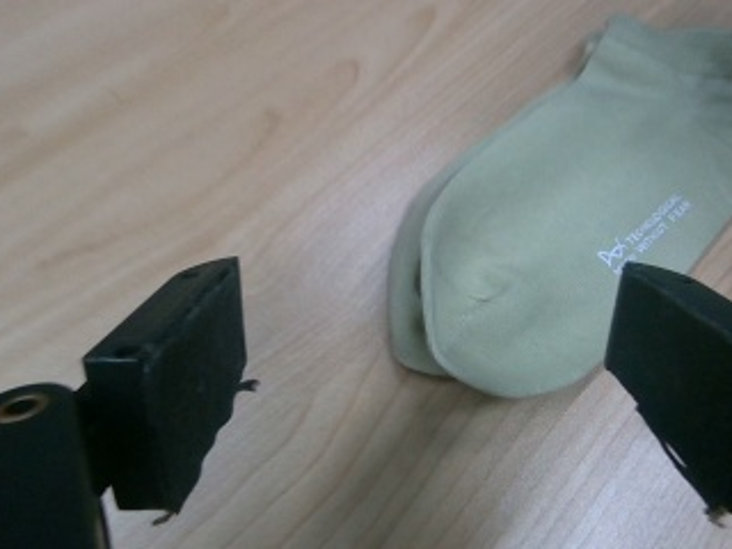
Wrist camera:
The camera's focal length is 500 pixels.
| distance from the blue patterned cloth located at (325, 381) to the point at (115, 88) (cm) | Blue patterned cloth not found. |
| socks pixel | (584, 216) |
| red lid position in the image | Red lid not found. |
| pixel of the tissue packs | No tissue packs in this image. |
